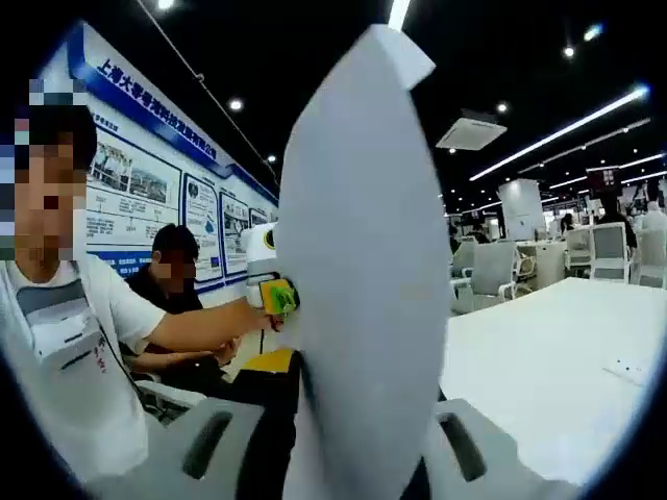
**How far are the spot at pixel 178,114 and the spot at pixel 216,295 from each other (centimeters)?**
About 213.4 centimeters.

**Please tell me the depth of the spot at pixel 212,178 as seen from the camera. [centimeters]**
Depth: 242.7 centimeters.

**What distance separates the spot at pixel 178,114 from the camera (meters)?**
It's 1.548 meters away.

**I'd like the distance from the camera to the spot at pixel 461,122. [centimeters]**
I'd say 210.8 centimeters.

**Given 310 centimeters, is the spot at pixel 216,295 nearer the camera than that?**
yes

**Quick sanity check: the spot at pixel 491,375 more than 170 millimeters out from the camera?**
yes

